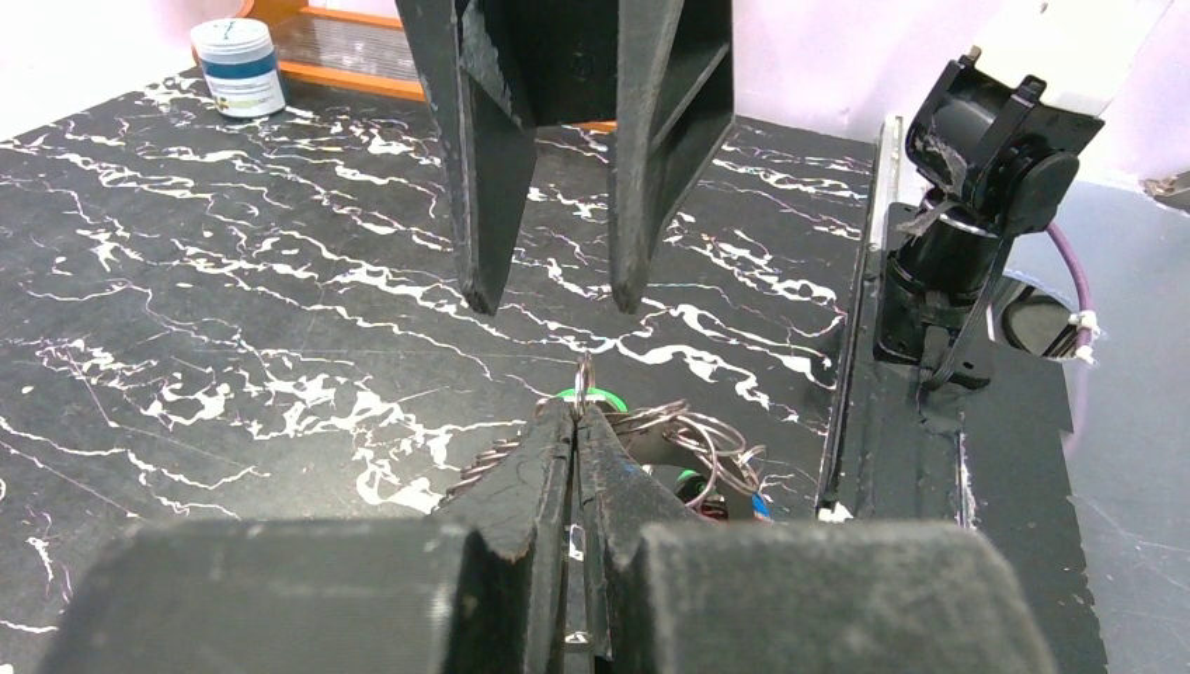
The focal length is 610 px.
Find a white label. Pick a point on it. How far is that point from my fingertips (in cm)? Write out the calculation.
Where the fingertips would meet: pixel (574, 415), depth ≈ 14.9 cm
White label: pixel (250, 97), depth ≈ 55.9 cm
Ahead = object depth − fingertip depth = 55.9 − 14.9 = 41.0 cm
Right of the fingertips ≈ -30.8 cm
Down from the fingertips ≈ -24.6 cm
Distance = √(ahead² + right² + down²) = √(41.0² + (-30.8)² + (-24.6)²) = 56.9 cm
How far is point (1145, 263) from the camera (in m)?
0.487
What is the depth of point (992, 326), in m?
0.419
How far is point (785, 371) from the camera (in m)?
0.374
